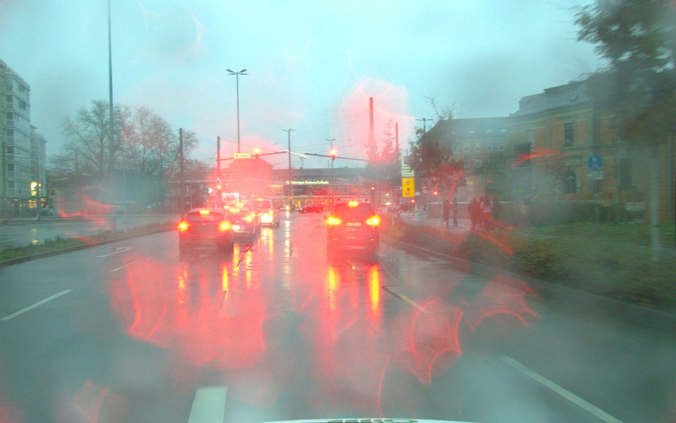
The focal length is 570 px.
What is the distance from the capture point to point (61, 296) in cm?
980

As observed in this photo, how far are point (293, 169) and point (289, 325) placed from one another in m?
44.5

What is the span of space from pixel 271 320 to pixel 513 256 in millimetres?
7056

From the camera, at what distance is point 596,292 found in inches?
379

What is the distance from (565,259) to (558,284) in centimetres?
55

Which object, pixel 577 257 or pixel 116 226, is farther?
pixel 116 226

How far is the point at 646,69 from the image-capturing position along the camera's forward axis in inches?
355

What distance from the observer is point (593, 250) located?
10.8 meters

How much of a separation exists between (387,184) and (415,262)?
370 centimetres

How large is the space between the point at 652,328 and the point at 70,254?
16.5 metres

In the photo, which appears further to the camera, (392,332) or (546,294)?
(392,332)

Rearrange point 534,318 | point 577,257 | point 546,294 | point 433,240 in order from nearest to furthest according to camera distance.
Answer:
point 534,318
point 577,257
point 546,294
point 433,240

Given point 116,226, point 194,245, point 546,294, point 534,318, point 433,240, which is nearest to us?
point 534,318

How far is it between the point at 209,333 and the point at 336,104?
2065cm

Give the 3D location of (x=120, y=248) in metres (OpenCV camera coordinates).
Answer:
(-8.18, 1.41, 20.83)

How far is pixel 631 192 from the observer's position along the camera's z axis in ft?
171

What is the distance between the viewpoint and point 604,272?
9.70 meters

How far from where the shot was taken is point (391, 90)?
2660cm

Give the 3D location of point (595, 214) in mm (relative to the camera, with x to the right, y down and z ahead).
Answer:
(15014, 354, 33825)

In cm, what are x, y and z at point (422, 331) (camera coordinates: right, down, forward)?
(366, 547, 2638)

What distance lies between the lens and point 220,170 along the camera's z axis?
1994 inches

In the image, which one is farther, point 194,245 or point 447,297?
point 447,297

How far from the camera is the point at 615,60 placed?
1010cm
